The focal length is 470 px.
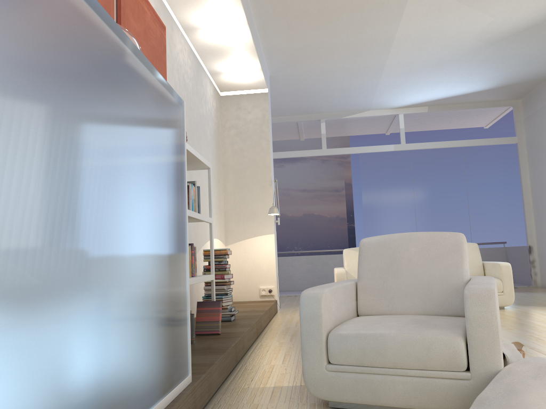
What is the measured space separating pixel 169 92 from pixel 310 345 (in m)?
1.40

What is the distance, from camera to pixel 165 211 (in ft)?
6.65

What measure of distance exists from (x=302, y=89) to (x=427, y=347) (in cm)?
649

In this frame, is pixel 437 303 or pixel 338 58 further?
pixel 338 58

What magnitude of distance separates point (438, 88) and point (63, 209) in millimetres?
8140

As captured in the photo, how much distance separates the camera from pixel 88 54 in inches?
54.8

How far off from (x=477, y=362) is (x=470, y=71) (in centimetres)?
660

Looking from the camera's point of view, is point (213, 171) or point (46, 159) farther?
point (213, 171)

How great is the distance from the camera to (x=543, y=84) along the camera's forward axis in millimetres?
8206

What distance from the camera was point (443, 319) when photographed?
2.41 m

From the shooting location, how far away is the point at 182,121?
7.75 feet

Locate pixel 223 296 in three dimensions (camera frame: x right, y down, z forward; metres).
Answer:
(-0.47, 0.88, 4.52)

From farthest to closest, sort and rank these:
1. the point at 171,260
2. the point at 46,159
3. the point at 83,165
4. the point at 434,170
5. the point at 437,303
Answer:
the point at 434,170
the point at 437,303
the point at 171,260
the point at 83,165
the point at 46,159

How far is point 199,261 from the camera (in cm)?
524

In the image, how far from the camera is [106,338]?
4.64 feet

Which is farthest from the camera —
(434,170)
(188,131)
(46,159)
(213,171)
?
(434,170)

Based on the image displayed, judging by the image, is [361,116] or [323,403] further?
[361,116]

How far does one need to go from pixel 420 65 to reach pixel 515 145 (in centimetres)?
317

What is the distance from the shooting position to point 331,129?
1031 cm

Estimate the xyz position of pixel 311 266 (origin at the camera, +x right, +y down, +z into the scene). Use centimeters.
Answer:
(83, 134, 1029)

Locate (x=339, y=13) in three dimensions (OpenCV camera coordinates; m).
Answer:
(0.78, -2.26, 5.58)

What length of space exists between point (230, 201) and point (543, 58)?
5.21 metres

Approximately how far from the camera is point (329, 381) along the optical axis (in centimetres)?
229
